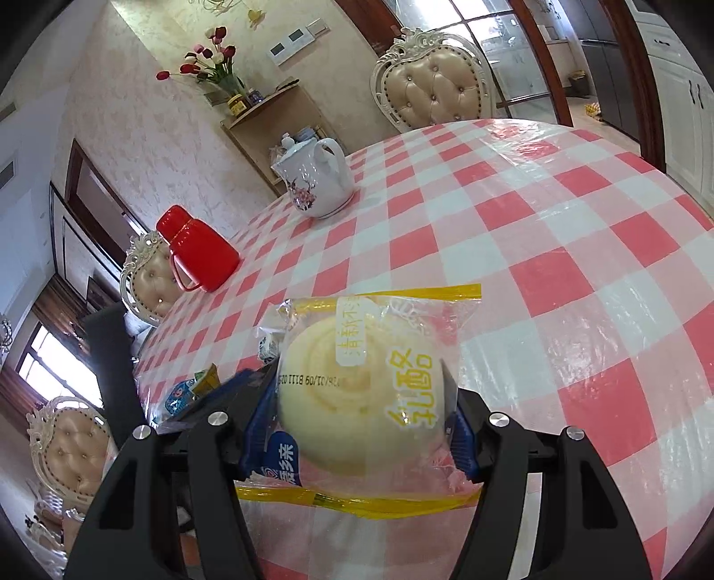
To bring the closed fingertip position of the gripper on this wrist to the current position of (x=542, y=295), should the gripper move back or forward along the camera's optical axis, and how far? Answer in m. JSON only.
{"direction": "forward", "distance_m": 0.040}

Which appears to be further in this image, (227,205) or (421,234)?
(227,205)

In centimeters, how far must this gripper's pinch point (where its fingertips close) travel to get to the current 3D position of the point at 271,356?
19.0

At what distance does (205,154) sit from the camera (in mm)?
1036

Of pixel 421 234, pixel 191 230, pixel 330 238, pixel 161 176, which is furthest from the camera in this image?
pixel 161 176

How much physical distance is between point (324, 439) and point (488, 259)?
20.5 cm

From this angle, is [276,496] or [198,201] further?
[198,201]

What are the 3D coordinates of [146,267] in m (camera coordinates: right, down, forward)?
(-1.090, -0.152, 1.102)

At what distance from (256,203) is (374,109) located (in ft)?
2.44

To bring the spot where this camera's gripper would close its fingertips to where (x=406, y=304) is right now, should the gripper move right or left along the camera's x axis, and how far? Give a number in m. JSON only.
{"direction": "right", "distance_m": 0.018}

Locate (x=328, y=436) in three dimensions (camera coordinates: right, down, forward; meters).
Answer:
(-0.010, 0.045, 0.081)

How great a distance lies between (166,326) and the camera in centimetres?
73.8

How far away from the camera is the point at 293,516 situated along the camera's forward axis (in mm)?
152

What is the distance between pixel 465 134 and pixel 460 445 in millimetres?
568

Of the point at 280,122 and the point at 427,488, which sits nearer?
the point at 427,488

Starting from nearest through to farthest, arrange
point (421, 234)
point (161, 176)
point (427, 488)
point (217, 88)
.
point (427, 488) → point (421, 234) → point (217, 88) → point (161, 176)

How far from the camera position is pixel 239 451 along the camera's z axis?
0.06 meters

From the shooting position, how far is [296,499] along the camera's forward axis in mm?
85

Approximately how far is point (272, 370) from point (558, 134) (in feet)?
1.59

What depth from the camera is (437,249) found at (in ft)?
0.89

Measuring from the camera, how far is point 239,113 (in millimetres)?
954

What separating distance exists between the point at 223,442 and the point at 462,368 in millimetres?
154

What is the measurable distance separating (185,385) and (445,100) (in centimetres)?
121.9

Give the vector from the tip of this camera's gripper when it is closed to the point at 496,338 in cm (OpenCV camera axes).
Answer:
(9.4, -0.8, 4.3)

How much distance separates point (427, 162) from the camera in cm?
44.0

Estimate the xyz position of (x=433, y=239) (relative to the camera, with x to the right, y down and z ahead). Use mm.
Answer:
(81, -63, 286)

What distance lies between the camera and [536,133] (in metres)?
0.32
